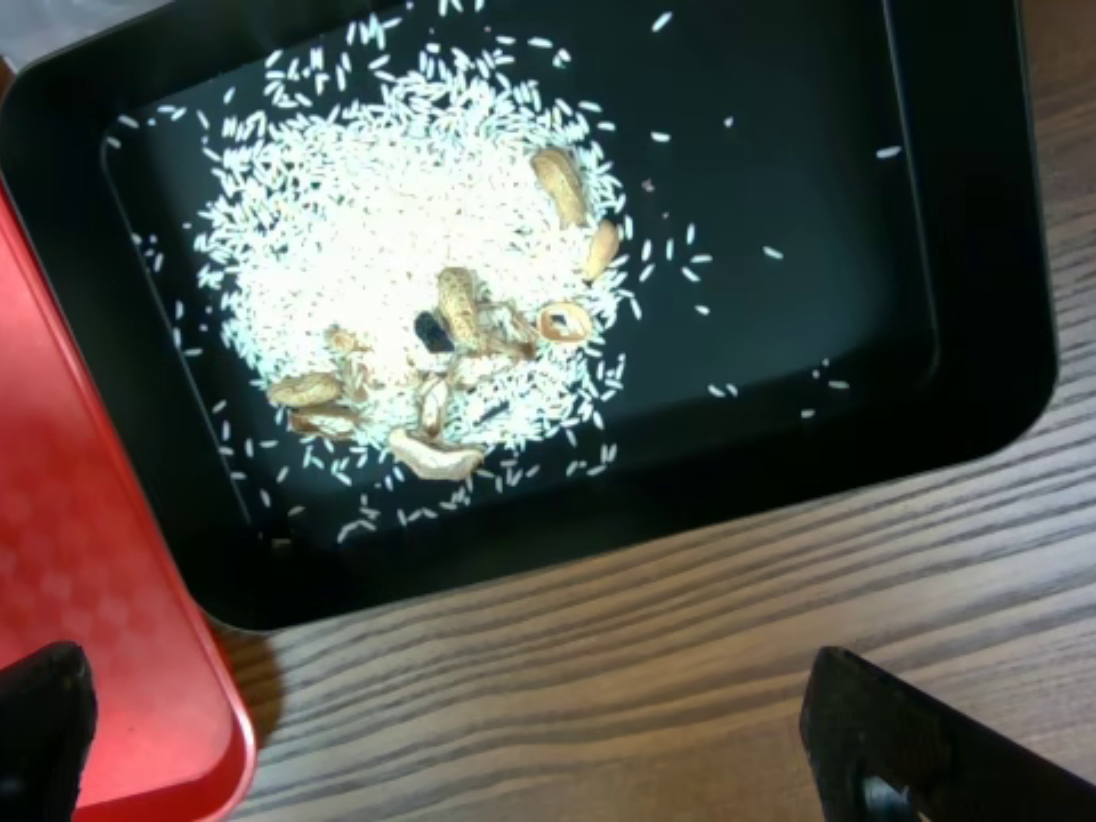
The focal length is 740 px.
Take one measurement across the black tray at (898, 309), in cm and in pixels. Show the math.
Real size ≈ 27.2 cm
Edges: (80, 348), (1028, 132)
Apparent size = √((1028 − 80)² + (348 − 132)²) = 972 px
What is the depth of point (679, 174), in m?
0.231
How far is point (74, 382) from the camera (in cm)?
27.0
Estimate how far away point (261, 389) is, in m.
0.264
